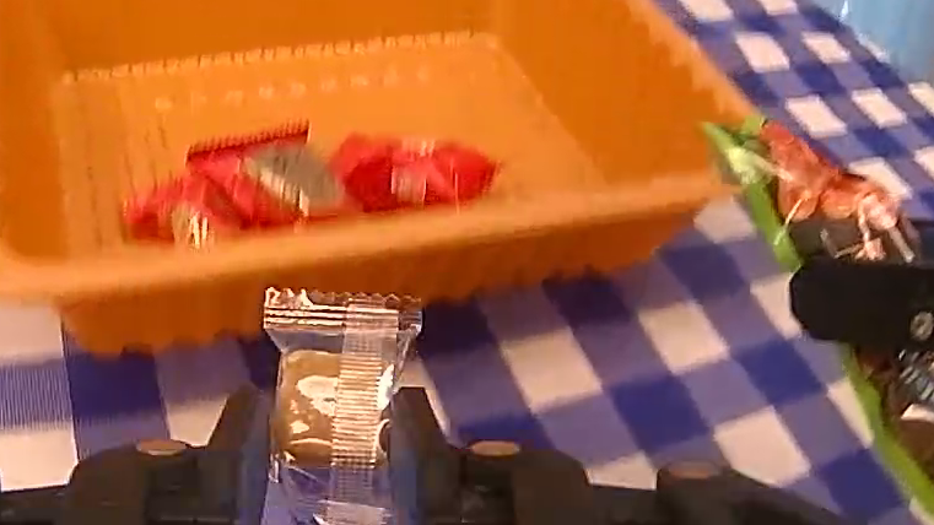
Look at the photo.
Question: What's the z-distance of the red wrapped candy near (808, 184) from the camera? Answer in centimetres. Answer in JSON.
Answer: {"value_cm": 19.5}

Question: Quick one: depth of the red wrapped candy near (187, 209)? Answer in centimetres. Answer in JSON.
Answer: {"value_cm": 31.1}

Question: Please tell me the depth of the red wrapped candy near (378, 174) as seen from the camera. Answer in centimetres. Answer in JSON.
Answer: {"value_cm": 33.2}

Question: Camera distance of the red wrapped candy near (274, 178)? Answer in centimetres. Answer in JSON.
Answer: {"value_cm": 31.0}

